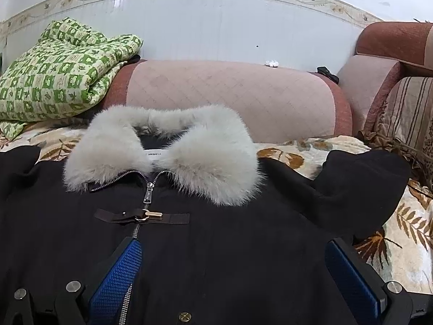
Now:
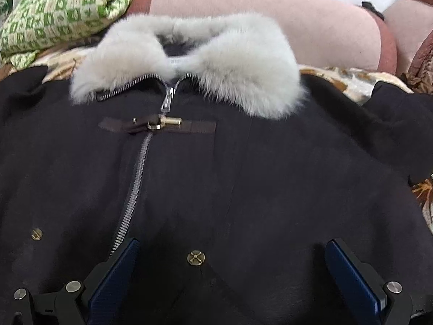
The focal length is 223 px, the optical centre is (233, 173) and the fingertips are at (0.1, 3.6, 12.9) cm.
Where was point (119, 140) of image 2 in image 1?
[112, 230]
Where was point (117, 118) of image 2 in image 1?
[109, 210]
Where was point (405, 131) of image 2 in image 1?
[349, 198]
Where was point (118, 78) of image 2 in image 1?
[106, 173]
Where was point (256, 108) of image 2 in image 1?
[221, 198]
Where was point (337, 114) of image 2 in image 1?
[289, 195]
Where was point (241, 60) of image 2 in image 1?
[206, 157]
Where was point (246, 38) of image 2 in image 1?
[210, 133]
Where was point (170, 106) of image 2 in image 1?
[151, 198]
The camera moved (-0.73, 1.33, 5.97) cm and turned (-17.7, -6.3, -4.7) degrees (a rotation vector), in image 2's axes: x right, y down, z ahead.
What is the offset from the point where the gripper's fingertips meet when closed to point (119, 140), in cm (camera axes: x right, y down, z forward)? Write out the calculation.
Same point in image 1: (112, 230)
Lens distortion: too large to triangulate
Depth by eye ≈ 19.5 cm
Right of the camera ≈ -11.2 cm
Down from the camera ≈ -3.3 cm
Offset = (right, down, depth) − fingertips = (-11.2, -3.3, 19.5) − (0.1, 3.6, 12.9) = (-11.3, -6.9, 6.6) cm
If I closed now, would that point be between the fingertips? no
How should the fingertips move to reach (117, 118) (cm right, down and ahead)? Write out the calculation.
Same point in image 1: (109, 210)
Lens distortion: too large to triangulate
Depth by eye ≈ 21.5 cm
Right of the camera ≈ -12.8 cm
Down from the camera ≈ -6.1 cm
Offset = (right, down, depth) − fingertips = (-12.8, -6.1, 21.5) − (0.1, 3.6, 12.9) = (-12.9, -9.7, 8.6) cm
If I closed now, would that point be between the fingertips? no
